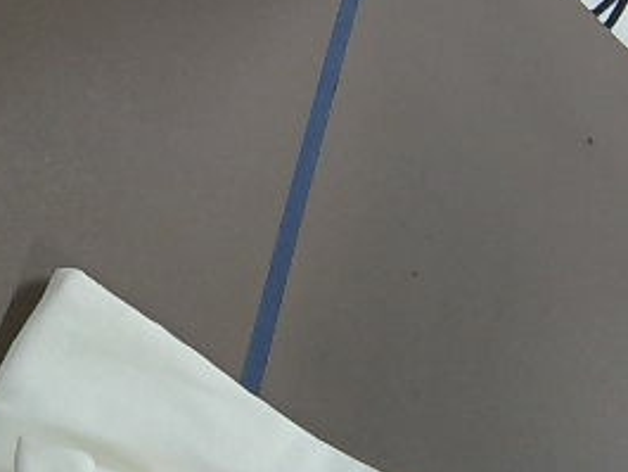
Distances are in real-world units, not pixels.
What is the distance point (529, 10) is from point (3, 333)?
362 millimetres

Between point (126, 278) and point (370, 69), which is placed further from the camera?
point (370, 69)

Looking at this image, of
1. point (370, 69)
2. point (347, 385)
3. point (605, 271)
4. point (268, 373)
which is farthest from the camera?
point (605, 271)

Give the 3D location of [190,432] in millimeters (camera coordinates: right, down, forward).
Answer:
(-43, 67, 385)

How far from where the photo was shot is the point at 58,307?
344 millimetres

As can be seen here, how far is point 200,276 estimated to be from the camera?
1.317ft

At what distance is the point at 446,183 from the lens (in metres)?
0.52

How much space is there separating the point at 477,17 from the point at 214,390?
10.27 inches

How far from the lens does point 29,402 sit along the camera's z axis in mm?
337

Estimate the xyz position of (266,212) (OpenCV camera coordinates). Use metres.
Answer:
(-0.018, -0.009, 0.432)

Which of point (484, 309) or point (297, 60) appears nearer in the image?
point (297, 60)

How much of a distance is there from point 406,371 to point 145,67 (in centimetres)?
17.3

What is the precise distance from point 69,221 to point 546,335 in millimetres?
278

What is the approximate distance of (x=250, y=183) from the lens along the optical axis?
42.7 cm

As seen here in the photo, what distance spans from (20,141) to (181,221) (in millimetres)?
71

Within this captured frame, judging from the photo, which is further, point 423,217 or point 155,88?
point 423,217

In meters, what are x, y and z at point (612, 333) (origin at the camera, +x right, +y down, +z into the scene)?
(0.151, 0.048, 0.601)

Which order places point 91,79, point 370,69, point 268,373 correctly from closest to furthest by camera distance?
point 91,79, point 268,373, point 370,69

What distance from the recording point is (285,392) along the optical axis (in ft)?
1.40

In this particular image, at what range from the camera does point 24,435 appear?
33.2 cm

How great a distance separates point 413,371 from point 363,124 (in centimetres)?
10.6

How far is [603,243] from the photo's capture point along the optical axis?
60.9 cm

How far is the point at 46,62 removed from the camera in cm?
36.5
